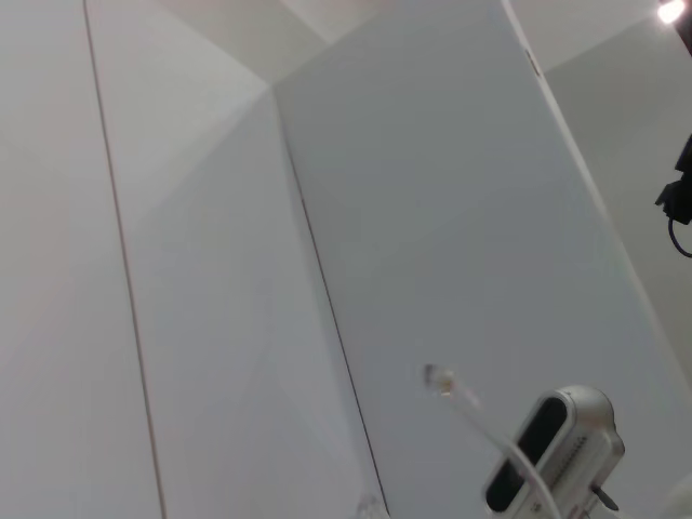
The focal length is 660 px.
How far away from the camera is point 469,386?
0.821 m

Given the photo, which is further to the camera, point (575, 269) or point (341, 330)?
point (341, 330)

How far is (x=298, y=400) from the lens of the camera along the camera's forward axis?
0.774 metres

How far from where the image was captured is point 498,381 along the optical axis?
80.3 cm

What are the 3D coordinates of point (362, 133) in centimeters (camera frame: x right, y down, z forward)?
(3.6, -19.6, 99.7)

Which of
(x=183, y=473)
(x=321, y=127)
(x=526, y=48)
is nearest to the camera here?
(x=183, y=473)

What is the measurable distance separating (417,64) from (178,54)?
1.120ft

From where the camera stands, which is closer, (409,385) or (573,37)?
(409,385)

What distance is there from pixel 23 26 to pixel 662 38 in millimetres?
1899

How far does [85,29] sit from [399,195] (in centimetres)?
44.8

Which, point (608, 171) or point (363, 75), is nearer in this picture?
point (363, 75)

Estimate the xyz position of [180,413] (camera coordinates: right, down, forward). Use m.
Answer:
(-0.144, 0.137, 0.599)

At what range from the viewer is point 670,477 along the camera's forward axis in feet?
2.267

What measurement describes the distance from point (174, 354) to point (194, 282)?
0.322 feet

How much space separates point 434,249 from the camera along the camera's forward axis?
34.96 inches

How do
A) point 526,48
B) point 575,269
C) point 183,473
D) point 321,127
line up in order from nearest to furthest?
point 183,473 → point 575,269 → point 526,48 → point 321,127

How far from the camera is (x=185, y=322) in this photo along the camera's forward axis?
0.659 meters

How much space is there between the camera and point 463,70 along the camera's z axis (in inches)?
36.69

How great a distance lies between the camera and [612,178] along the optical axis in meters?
1.963

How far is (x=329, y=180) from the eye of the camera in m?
1.009

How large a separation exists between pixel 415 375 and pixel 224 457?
318mm

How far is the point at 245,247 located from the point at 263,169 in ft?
0.592

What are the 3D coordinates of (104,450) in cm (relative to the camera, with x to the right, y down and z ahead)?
(-18.1, 14.5, 51.4)
